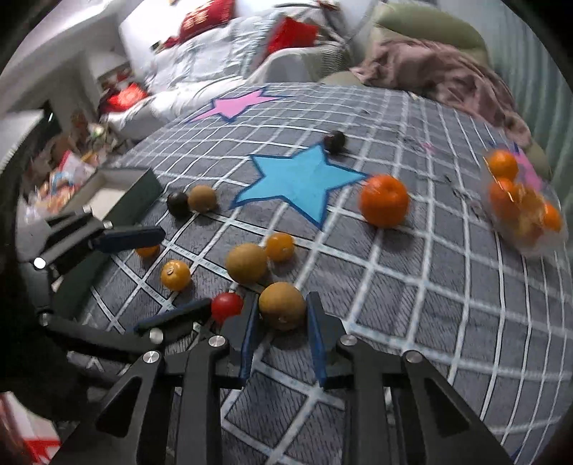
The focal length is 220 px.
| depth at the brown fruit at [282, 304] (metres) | 0.107 |
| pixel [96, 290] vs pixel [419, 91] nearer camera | pixel [96, 290] |
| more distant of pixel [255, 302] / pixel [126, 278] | pixel [126, 278] |
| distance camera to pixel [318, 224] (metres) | 0.164 |
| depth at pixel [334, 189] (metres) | 0.186 |
